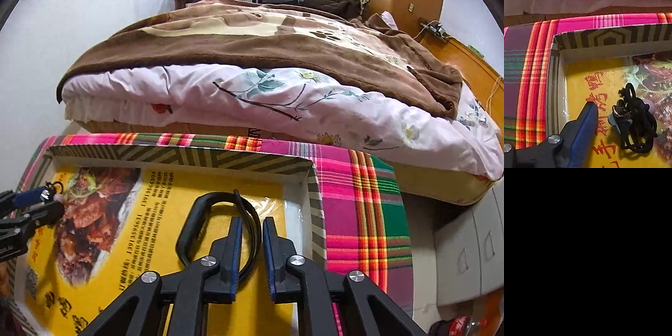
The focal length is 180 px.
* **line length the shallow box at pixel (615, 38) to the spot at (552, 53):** 5.2 centimetres
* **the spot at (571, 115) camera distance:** 14.0 centimetres
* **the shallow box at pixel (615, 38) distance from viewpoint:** 13.7 centimetres
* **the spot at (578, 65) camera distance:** 15.6 centimetres
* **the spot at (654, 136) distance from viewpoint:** 11.5 centimetres
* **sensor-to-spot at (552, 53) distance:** 12.8 centimetres
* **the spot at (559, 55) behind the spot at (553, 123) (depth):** 3.0 centimetres
